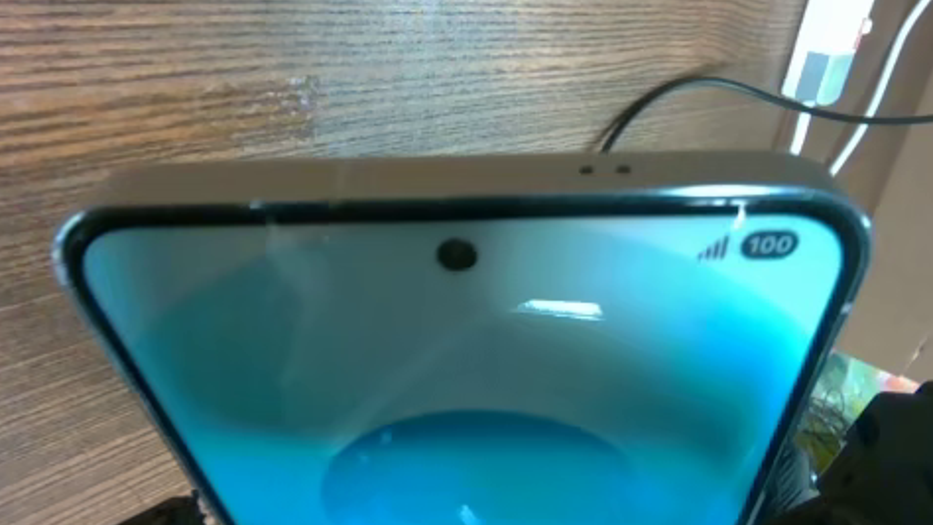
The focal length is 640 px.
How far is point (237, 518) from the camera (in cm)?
8.5
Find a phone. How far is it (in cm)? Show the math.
Position in the image: (467, 356)
Endpoints: (151, 415), (801, 401)
Size in the image = sqrt((801 - 151)^2 + (415 - 401)^2) = 650 px
True size ≈ 7.4 cm
Distance from the camera = focal length * true size / size in the image = 640 * 7.4 / 650 = 7.3 cm
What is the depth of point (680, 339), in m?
0.067
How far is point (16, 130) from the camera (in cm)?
13.1
